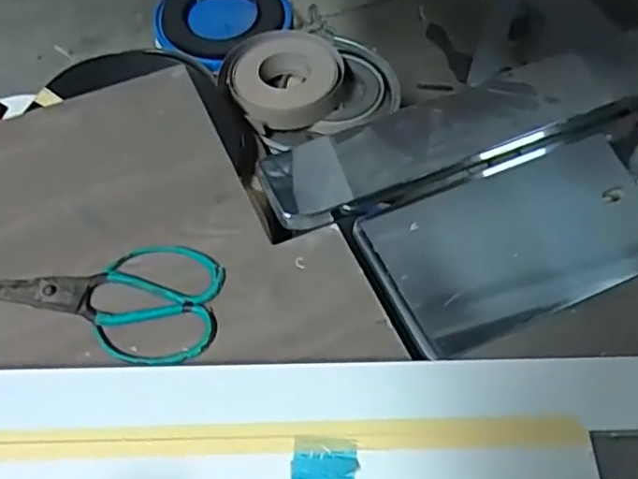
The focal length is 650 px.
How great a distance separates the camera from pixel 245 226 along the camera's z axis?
52.4 cm

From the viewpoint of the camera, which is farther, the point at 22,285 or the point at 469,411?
the point at 22,285

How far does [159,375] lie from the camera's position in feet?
1.446

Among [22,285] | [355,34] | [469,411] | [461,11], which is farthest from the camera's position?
[461,11]

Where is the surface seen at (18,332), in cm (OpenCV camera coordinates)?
(-21.8, 6.8, 47.4)

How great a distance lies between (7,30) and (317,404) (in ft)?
5.962

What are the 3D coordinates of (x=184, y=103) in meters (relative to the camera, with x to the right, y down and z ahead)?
(-0.122, -0.123, 0.593)

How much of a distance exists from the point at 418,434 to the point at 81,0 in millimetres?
1929

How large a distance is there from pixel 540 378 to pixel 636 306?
107 mm

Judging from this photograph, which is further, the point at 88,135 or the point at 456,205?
the point at 456,205

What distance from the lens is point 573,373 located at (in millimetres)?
456

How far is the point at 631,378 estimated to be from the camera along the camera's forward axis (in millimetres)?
456

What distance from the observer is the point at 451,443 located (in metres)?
0.417

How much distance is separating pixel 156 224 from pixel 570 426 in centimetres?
33.9

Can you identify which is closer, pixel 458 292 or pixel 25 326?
pixel 25 326

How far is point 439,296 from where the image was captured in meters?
0.773

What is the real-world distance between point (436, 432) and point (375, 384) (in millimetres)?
51

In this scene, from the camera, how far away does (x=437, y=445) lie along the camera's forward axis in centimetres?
41.6

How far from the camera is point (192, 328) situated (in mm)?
472

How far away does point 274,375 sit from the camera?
1.444ft

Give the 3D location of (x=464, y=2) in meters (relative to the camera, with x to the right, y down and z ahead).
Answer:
(0.468, -0.763, 2.111)

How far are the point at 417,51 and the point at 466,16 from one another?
1.253 ft

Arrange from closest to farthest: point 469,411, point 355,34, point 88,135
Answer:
point 469,411
point 88,135
point 355,34
